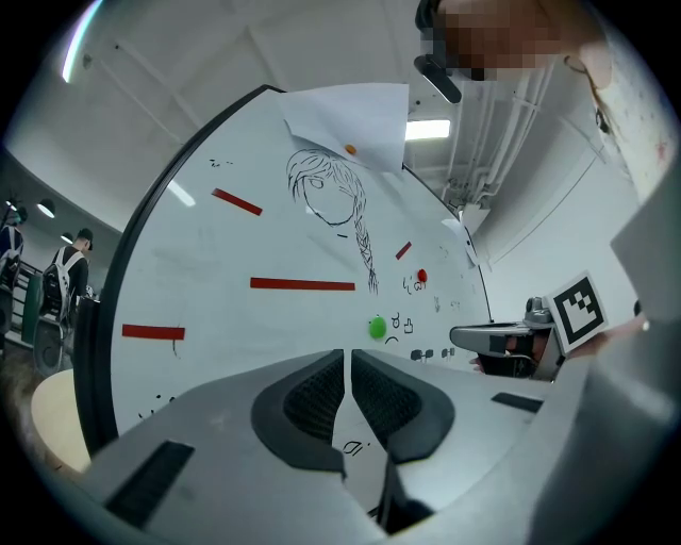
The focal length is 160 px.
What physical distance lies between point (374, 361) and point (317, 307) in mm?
102

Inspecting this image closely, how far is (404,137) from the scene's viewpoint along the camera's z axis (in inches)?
11.93

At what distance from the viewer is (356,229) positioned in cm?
25.5

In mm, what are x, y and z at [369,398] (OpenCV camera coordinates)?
(17, 80, 86)

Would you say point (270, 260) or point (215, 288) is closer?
point (215, 288)

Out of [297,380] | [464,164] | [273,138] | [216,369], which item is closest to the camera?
[297,380]

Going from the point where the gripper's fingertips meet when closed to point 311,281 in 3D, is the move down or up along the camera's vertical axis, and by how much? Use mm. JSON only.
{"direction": "up", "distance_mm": 43}

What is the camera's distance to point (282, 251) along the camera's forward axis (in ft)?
0.573

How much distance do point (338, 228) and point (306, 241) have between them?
6.0cm

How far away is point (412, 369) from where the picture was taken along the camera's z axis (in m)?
0.076

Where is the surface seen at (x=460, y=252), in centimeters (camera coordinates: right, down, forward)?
(49.0, -8.3, 58.4)

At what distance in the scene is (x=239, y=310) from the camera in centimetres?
13.4

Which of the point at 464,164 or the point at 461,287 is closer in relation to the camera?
the point at 461,287

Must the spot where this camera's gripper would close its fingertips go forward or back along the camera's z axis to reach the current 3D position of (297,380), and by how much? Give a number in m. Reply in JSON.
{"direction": "back", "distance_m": 0.044}

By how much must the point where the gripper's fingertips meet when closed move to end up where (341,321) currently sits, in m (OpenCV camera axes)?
(-0.010, 0.007, 0.080)

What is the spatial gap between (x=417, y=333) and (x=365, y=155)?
1.376 ft

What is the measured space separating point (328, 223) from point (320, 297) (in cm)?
10.9

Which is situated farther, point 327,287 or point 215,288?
point 327,287

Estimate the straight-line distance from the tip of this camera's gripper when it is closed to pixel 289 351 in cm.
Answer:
7.6

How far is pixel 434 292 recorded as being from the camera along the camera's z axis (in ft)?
1.129

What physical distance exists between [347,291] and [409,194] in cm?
40.0

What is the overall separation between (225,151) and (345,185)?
203 mm

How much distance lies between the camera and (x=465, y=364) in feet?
1.171

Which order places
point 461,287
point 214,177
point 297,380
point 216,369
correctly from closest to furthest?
point 297,380 < point 216,369 < point 214,177 < point 461,287

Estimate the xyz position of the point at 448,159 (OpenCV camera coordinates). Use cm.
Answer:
(164.5, -177.5, 193.5)

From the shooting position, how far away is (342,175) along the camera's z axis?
0.924 ft

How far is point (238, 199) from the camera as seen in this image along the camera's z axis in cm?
16.1
